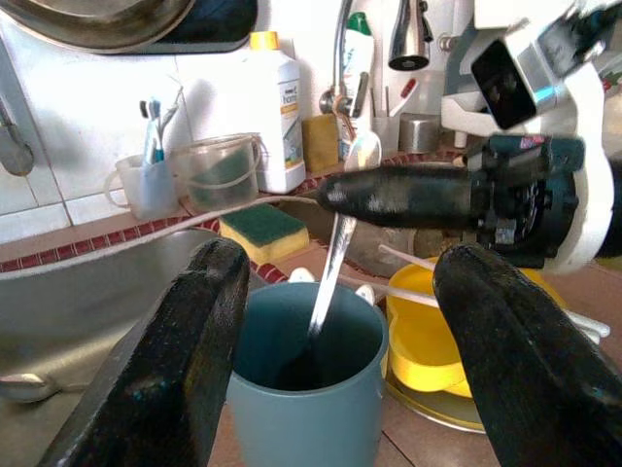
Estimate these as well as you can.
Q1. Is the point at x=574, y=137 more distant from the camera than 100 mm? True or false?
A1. True.

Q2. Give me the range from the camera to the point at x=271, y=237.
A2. 431 mm.

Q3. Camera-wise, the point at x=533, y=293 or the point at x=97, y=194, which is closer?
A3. The point at x=533, y=293.

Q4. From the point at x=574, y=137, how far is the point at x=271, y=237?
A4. 315 mm.

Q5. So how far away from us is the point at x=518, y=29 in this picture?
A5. 167 mm.

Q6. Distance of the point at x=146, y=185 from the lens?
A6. 519 mm.

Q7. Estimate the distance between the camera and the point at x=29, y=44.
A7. 456 mm.

